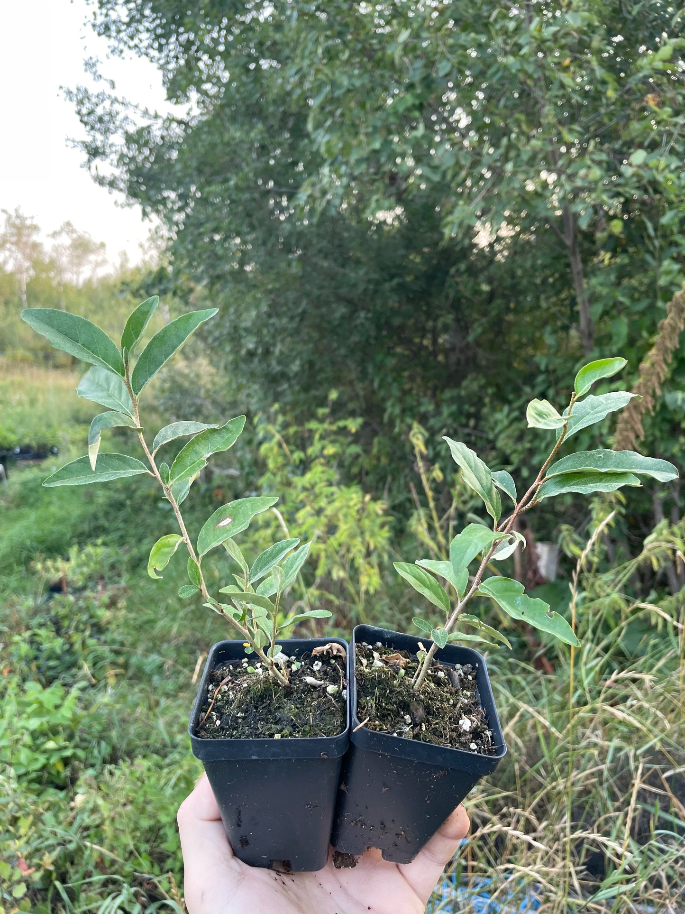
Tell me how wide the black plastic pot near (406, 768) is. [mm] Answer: Probably around 59 millimeters.
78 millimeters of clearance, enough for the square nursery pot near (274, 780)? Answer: yes
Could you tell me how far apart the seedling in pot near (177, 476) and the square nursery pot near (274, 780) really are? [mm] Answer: Roughly 147 millimeters in a straight line.
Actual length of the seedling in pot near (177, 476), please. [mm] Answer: close to 176 millimeters
